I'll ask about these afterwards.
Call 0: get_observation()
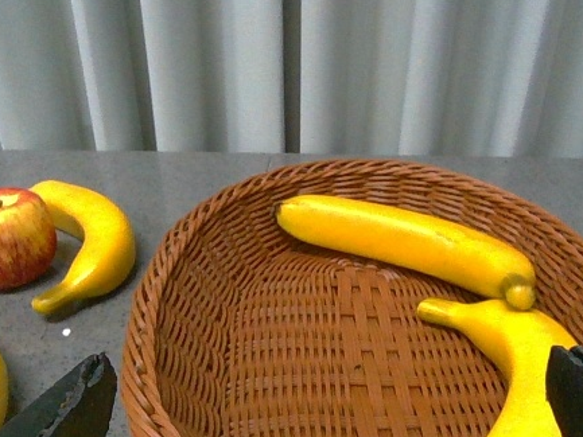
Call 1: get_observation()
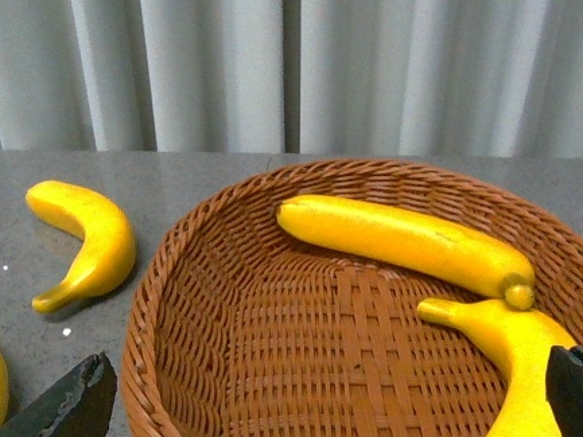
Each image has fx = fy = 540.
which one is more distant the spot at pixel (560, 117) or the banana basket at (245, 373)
the spot at pixel (560, 117)
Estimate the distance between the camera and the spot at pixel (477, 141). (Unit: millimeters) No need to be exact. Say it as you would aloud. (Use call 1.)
six hundred sixty-three millimetres
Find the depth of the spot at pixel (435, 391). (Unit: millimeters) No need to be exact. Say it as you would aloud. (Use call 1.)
two hundred ninety-one millimetres
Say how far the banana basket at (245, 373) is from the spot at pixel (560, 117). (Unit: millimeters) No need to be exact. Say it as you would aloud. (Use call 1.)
five hundred thirty-one millimetres
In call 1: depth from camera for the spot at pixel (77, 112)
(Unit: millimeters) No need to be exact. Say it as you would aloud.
six hundred sixty-eight millimetres
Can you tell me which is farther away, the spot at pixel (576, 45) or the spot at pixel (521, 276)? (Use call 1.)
the spot at pixel (576, 45)
